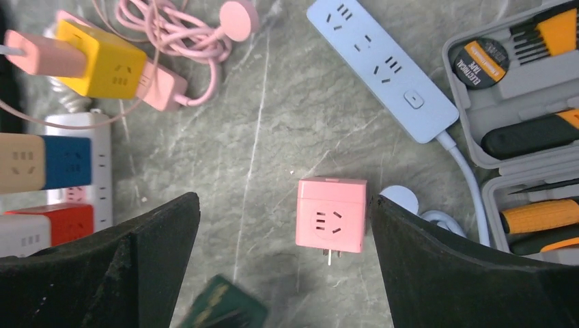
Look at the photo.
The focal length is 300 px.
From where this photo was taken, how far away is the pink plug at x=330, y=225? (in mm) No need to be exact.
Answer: 256 mm
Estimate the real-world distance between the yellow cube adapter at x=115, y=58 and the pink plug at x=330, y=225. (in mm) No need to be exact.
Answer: 275 mm
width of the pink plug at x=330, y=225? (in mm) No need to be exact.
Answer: 59 mm
